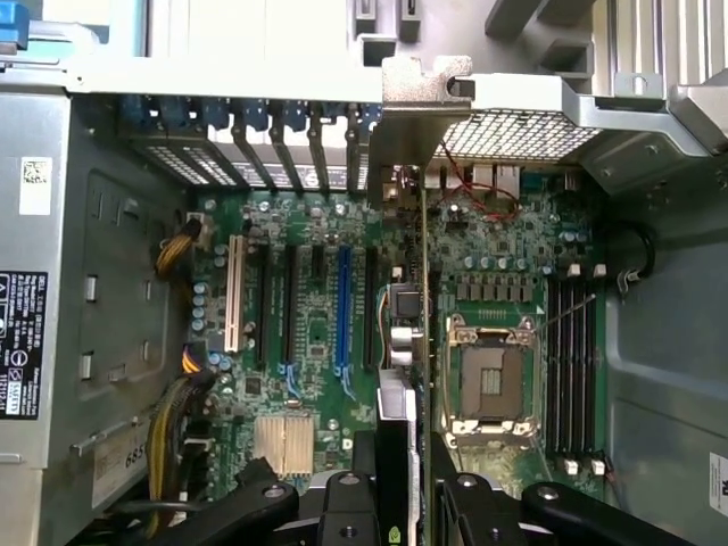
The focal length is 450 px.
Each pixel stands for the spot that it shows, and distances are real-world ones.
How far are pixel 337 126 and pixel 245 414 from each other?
0.22m

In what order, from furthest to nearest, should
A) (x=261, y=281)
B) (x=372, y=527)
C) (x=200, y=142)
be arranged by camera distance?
(x=261, y=281), (x=200, y=142), (x=372, y=527)

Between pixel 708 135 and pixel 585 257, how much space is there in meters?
0.15

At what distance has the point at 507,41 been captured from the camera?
0.37 meters

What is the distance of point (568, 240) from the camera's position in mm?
347

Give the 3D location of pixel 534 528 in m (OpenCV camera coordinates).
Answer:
(0.037, 0.054, 0.095)

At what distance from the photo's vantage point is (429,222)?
1.150 ft

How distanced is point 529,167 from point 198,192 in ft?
0.82

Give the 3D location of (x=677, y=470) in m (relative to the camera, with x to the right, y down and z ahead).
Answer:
(0.192, 0.118, 0.271)

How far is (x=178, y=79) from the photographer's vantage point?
197mm

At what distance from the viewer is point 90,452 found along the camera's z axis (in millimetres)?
225

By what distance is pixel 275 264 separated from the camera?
13.57 inches

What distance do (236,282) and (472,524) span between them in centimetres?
27.7

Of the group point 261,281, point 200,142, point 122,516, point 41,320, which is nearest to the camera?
point 41,320

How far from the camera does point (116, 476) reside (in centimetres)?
25.3

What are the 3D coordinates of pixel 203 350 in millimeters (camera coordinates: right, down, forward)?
(-121, 55, 337)

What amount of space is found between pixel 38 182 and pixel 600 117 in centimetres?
26.5

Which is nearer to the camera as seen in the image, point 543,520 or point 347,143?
point 543,520

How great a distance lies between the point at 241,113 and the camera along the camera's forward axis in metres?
0.24

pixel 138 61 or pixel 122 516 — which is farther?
pixel 122 516

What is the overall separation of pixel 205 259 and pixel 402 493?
267 mm

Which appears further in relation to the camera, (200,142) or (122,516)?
(122,516)

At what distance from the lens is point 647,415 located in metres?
0.30
